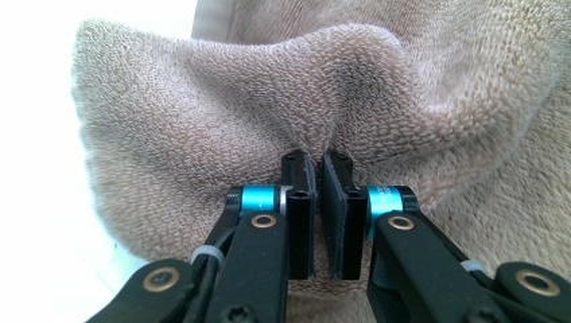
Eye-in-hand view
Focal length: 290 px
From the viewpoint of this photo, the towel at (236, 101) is 11.5 cm away.
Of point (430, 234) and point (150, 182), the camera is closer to point (430, 234).
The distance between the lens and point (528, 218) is 10.4 cm.
